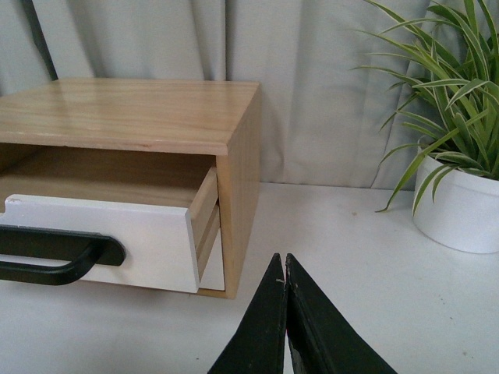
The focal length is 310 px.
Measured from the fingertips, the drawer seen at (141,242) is 0.16m away.
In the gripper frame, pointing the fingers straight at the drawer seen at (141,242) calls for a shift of 0.09m left and 0.08m down.
